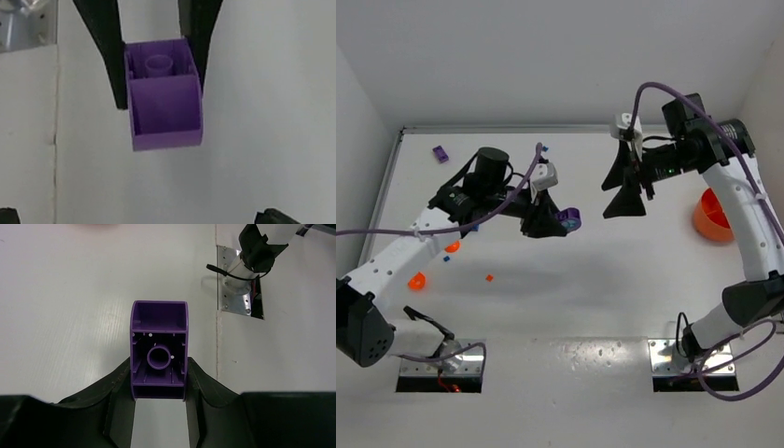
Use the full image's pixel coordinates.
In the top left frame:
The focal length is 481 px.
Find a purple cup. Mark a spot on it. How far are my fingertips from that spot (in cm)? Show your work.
Where the fingertips would meet: pixel (135, 222), depth ≈ 14.9 cm
Purple cup: pixel (165, 105), depth ≈ 21.7 cm
Ahead = object depth - fingertip depth = 21.7 - 14.9 = 6.8 cm
Right of the fingertips ≈ 1.3 cm
Down from the fingertips ≈ -4.3 cm
Straight-line distance = sqrt(ahead^2 + right^2 + down^2) = sqrt(6.8^2 + 1.3^2 + (-4.3)^2) = 8.1 cm
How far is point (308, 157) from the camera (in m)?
0.479
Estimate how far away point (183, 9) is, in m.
0.231
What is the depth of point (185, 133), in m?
0.214
